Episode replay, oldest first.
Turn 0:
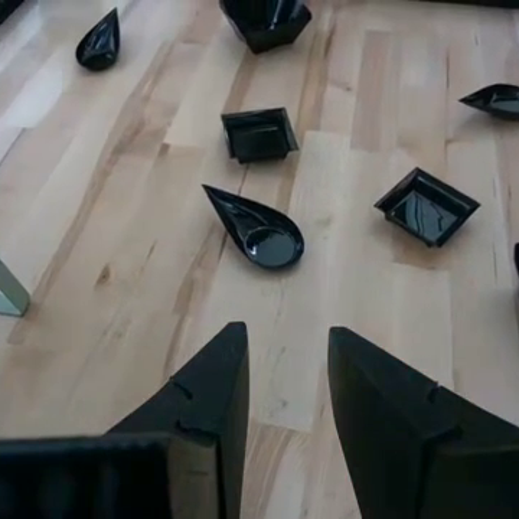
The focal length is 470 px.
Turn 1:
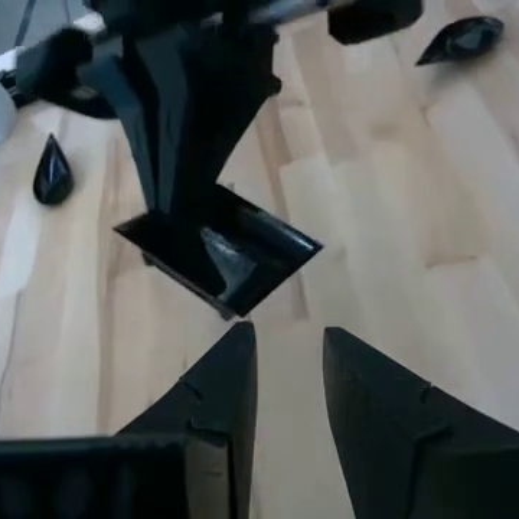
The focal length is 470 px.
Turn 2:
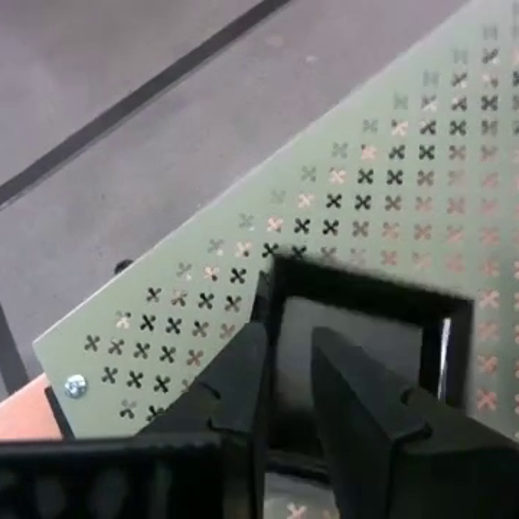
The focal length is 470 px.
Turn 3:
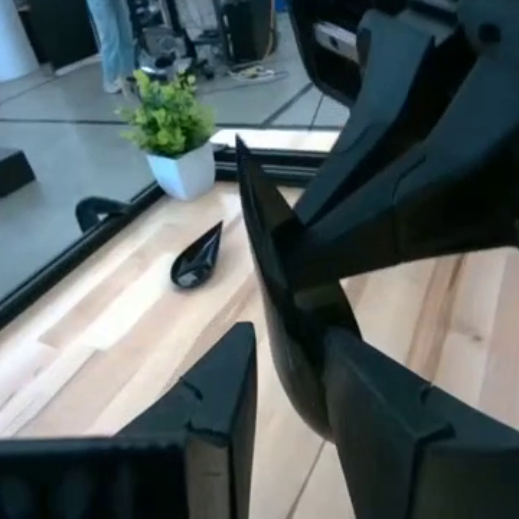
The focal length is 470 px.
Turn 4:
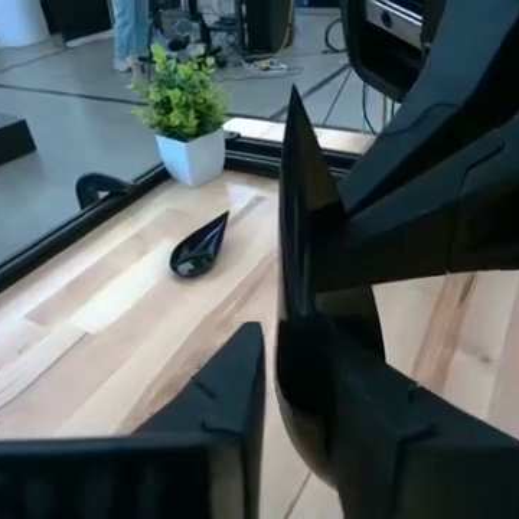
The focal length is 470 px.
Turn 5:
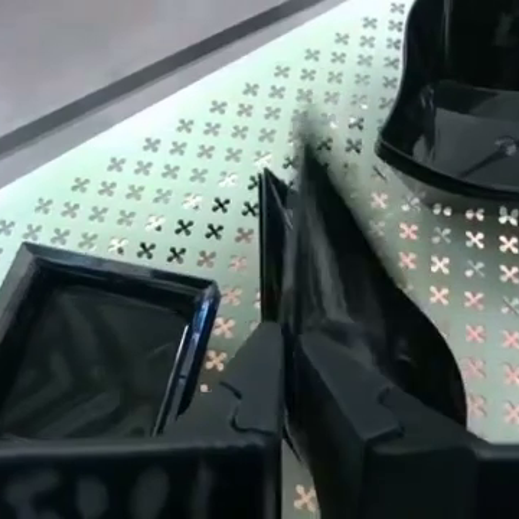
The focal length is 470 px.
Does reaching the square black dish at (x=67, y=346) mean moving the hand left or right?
left

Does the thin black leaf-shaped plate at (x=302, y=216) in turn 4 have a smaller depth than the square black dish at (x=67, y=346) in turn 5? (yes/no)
yes

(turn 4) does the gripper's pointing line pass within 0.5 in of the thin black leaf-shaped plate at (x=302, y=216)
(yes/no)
no

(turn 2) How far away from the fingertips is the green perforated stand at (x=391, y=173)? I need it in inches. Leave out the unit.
4.0

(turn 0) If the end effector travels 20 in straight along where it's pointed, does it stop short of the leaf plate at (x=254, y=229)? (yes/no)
no

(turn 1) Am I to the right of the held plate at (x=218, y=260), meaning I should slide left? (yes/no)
yes

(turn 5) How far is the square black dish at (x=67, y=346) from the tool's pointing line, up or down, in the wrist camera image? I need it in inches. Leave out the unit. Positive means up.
-0.7

